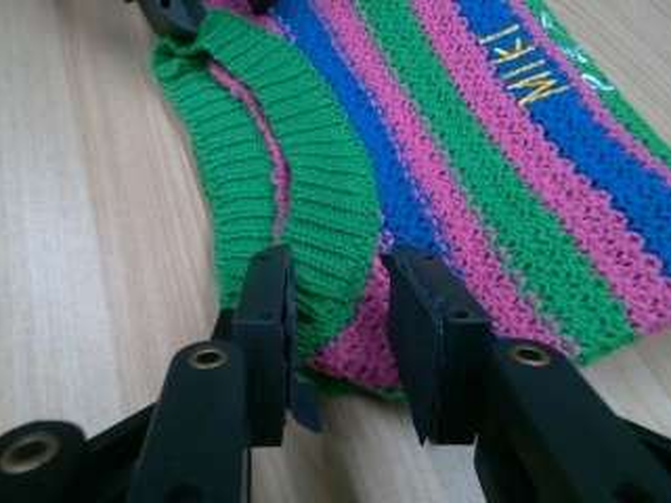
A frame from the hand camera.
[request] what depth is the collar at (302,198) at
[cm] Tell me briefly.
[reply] Approximately 10.8 cm.
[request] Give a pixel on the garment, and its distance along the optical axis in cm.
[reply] (510,179), 12.4 cm
